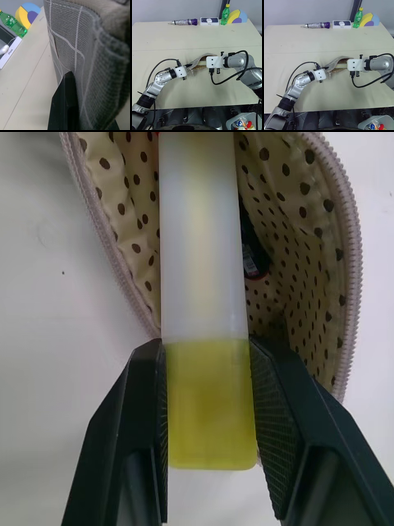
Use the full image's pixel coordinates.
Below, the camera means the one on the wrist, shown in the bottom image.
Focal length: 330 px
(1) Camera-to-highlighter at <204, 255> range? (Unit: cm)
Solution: 9.6 cm
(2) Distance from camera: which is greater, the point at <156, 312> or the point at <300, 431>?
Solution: the point at <156, 312>
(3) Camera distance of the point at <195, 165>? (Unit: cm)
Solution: 10.0 cm
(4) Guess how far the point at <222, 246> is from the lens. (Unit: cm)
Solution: 9.8 cm
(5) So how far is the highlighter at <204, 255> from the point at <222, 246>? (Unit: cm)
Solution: 0.6 cm
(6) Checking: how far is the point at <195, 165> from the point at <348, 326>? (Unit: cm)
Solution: 6.7 cm
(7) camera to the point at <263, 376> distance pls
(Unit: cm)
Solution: 8.2 cm
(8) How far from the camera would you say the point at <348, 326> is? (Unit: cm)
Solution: 9.7 cm
